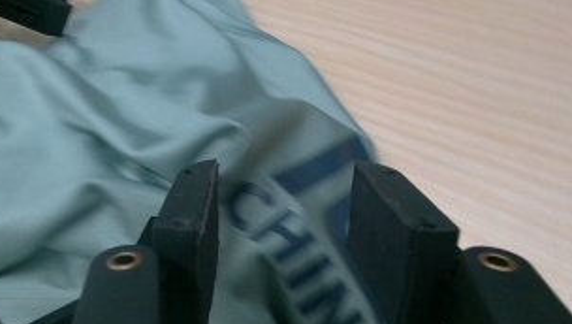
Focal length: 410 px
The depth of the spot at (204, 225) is 0.075 meters.
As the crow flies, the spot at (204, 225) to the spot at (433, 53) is 0.209 meters.
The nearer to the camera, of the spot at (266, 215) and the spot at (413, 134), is the spot at (266, 215).
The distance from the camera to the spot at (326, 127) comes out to 0.202 meters.
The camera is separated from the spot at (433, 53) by 0.243 meters.
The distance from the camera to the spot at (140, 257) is 0.067 meters.
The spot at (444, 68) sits 0.235 meters from the camera.
